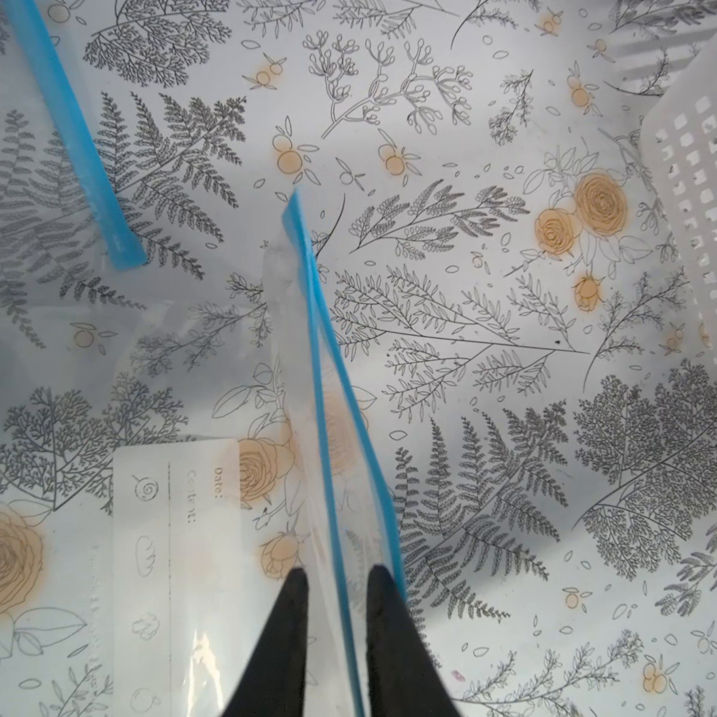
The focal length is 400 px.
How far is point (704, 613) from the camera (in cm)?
23.4
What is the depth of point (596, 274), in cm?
24.1
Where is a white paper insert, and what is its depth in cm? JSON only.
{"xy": [177, 578], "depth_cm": 17.4}
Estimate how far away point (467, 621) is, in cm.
20.1
